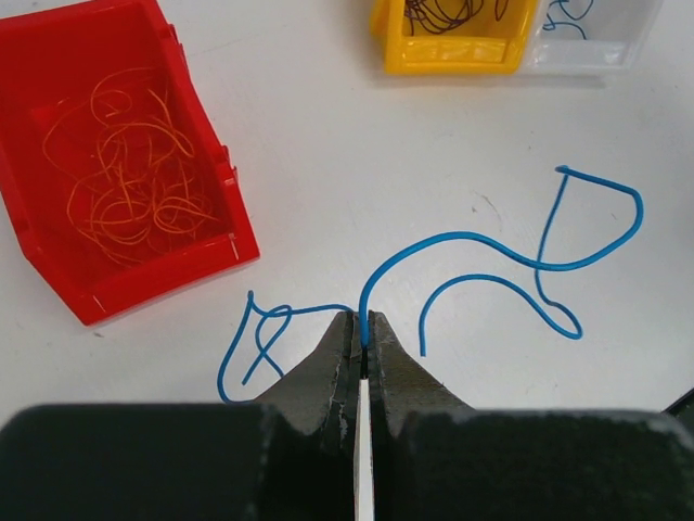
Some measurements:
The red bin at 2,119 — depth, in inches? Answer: Roughly 11.3 in.
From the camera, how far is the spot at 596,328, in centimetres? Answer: Roughly 40.1 cm.
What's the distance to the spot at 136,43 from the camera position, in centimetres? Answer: Roughly 32.3 cm.
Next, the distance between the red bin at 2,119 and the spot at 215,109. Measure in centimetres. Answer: Roughly 14.3 cm.
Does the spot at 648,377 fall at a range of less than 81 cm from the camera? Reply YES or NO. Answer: YES.
